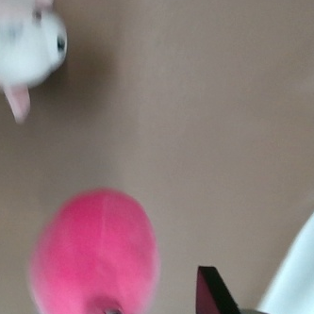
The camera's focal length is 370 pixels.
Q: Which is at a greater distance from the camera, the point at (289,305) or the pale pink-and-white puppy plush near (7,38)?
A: the point at (289,305)
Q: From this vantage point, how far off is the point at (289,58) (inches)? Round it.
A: approximately 23 inches
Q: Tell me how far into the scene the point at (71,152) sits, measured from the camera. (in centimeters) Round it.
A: approximately 67 centimeters
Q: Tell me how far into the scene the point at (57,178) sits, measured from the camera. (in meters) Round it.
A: approximately 0.71 meters
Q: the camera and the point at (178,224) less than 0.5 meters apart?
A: no
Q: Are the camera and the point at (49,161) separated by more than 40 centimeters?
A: yes
